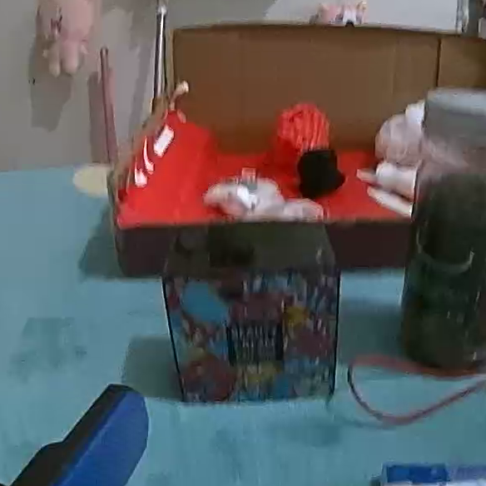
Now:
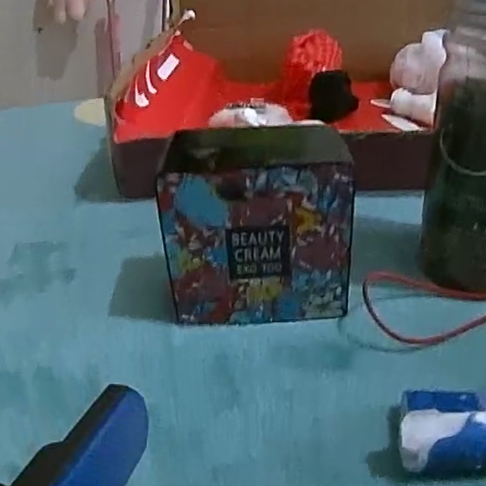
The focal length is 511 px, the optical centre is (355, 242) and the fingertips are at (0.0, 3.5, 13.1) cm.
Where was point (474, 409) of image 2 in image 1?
[444, 480]
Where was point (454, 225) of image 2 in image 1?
[430, 311]
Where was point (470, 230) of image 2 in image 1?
[444, 318]
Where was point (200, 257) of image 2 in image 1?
[203, 348]
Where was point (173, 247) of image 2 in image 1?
[179, 339]
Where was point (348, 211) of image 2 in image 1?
[333, 307]
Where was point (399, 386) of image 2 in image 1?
[380, 459]
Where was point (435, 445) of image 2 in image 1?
out of view
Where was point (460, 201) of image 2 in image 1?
[435, 292]
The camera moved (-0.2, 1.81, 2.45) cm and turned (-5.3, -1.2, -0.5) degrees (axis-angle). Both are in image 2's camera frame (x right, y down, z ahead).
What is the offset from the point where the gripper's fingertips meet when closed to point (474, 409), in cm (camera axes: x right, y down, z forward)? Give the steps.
Same point in image 1: (444, 480)
Lens distortion: noticeable, but triangulation still works here
With the camera's turn undone = (444, 480) rotated by (5.3, 1.2, 0.5) degrees = (450, 426)
Shift in x = 450 - 474 = -24 px
Pixels from centre = 450 - 355 = 95 px
Depth = (focal length · move right - pixels from centre · move ahead) / shift = (511 · (-0.2) - 95 · 2.45) / (-24) = (-102.2 - 232.75) / (-24) = -334.95 / (-24) = 14.0 cm
Right of the camera ≈ 3.5 cm
Down from the camera ≈ 4.8 cm
Offset = (right, down, depth) - fingertips = (3.5, 4.8, 14.0) - (0.0, 3.5, 13.1) = (3.5, 1.3, 0.9) cm
Would closing now pinch that exact spot? maybe
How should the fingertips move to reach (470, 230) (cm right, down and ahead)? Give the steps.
Same point in image 1: (444, 318)
Lens distortion: small
With the camera's turn undone = (444, 318) rotated by (5.3, 1.2, 0.5) degrees = (454, 271)
Shift in y = 271 - 230 = 41 px
Pixels from centre = 271 - 242 = 29 px
Depth = (focal length · move down - pixels from centre · move ahead) / shift = (511 · 1.81 - 29 · 2.45) / 41 = (924.91 - 71.05) / 41 = 853.86 / 41 = 20.8 cm
Right of the camera = (x - centre x) · depth / focal length = (470 - 355) · 20.8 / 511 = 4.7 cm
Down from the camera = (y - centre y) · depth / focal length = (230 - 242) · 20.8 / 511 = -0.5 cm
Offset = (right, down, depth) - fingertips = (4.7, -0.5, 20.8) - (0.0, 3.5, 13.1) = (4.7, -4.0, 7.7) cm
Would closing now pinch that exact spot? no
